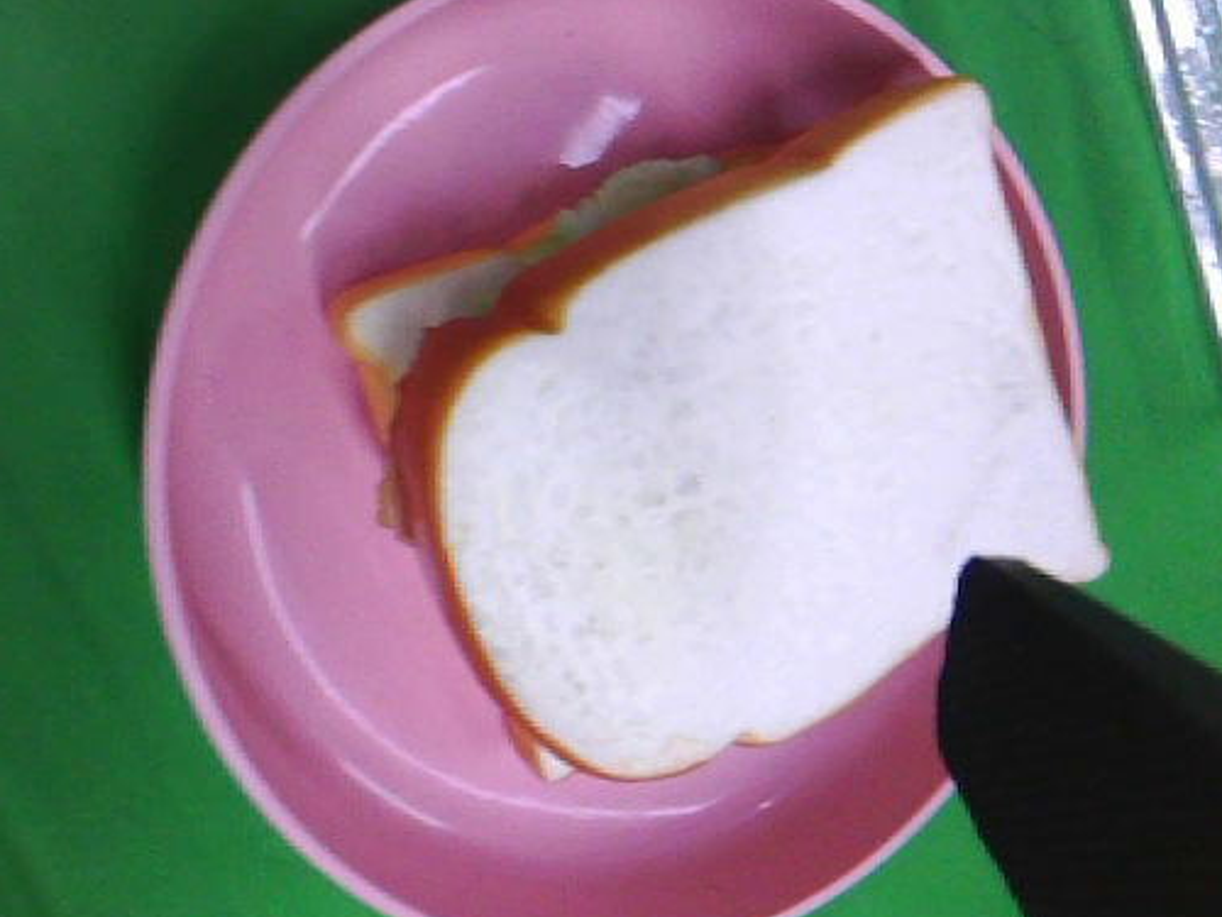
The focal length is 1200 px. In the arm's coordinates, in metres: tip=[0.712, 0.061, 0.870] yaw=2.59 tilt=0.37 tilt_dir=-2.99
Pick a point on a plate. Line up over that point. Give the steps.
Plate: pixel (556, 67)
Going straight down, the gripper lands at: (265, 408)
Error right in the image ≈ 0.063 m
Error up in the image ≈ 0.070 m
Image right, in the arm's axes = (cos(yaw), sin(yaw)) = (cos(2.59), sin(2.59)) = (-0.852, 0.524)
Image up, in the arm's axes = (-sin(yaw), cos(yaw)) = (-0.524, -0.852)
Move = error right × image right + error up × image up = 0.063 × (-0.852, 0.524) + 0.070 × (-0.524, -0.852) = (-0.090, -0.027) m
Goal = tip + move = (0.712, 0.061) + (-0.090, -0.027) = (0.622, 0.034) m
Distance to move = √((-0.090)² + (-0.027)²) = 0.094 m
Lined up to begin with (within 0.02 m)? 0.094 ≥ 0.02, so no
